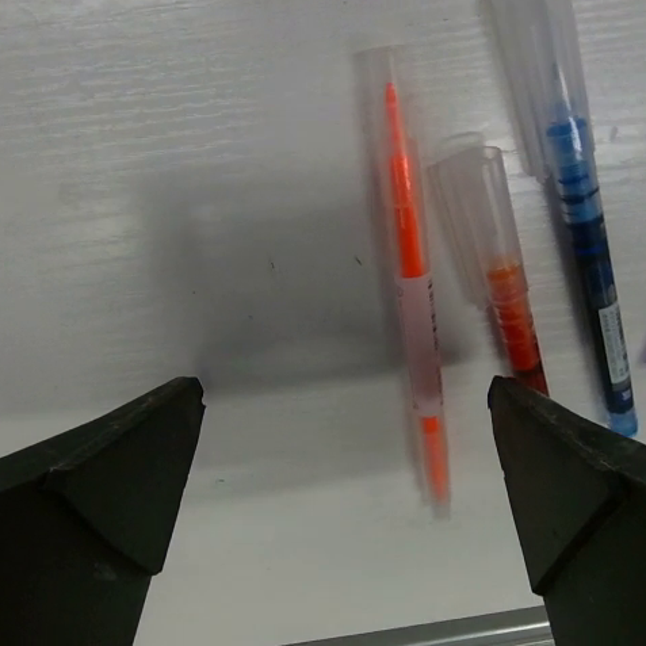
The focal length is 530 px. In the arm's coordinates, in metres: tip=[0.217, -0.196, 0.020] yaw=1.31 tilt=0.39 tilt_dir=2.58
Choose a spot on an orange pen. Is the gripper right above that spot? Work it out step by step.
Orange pen: pixel (402, 186)
Spot straight below the gripper: (342, 369)
Gap right in the image ≈ 0.016 m
Gap up in the image ≈ 0.055 m
Image right, in the arm's axes = (cos(yaw), sin(yaw)) = (cos(1.31), sin(1.31)) = (0.258, 0.966)
Image up, in the arm's axes = (-sin(yaw), cos(yaw)) = (-0.966, 0.258)
Move = gap right * image right + gap up * image up = 0.016 * (0.258, 0.966) + 0.055 * (-0.966, 0.258) = (-0.049, 0.030) m
Target = tip + move = (0.217, -0.196) + (-0.049, 0.030) = (0.168, -0.166) m
Distance to move = sqrt((-0.049)^2 + 0.030^2) = 0.057 m
Lined up (within 0.02 m)? 0.057 >= 0.02, so no
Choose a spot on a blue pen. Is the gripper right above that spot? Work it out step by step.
Blue pen: pixel (538, 33)
Spot straight below the gripper: (342, 369)
Gap right in the image ≈ 0.045 m
Gap up in the image ≈ 0.087 m
Image right, in the arm's axes = (cos(yaw), sin(yaw)) = (cos(1.31), sin(1.31)) = (0.258, 0.966)
Image up, in the arm's axes = (-sin(yaw), cos(yaw)) = (-0.966, 0.258)
Move = gap right * image right + gap up * image up = 0.045 * (0.258, 0.966) + 0.087 * (-0.966, 0.258) = (-0.072, 0.066) m
Target = tip + move = (0.217, -0.196) + (-0.072, 0.066) = (0.145, -0.130) m
Distance to move = sqrt((-0.072)^2 + 0.066^2) = 0.098 m
Lined up (within 0.02 m)? 0.098 >= 0.02, so no
